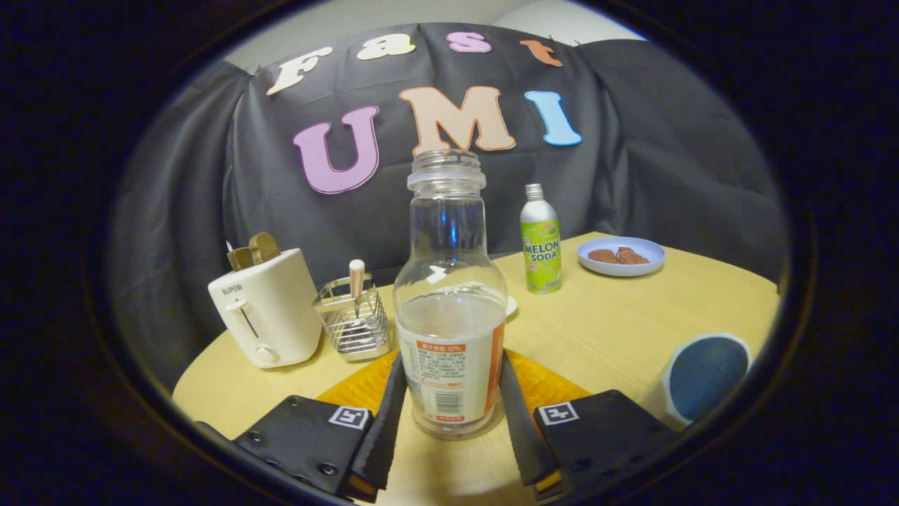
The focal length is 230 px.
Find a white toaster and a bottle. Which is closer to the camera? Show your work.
White toaster: at (263, 294), depth ≈ 19.7 cm
Bottle: at (451, 283), depth ≈ 9.9 cm
Depths: 9.9 < 19.7
Answer: bottle
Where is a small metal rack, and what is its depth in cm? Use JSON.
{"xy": [354, 317], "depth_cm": 25.3}
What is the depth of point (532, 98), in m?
0.593
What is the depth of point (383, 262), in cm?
65.2
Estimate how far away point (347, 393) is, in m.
0.084
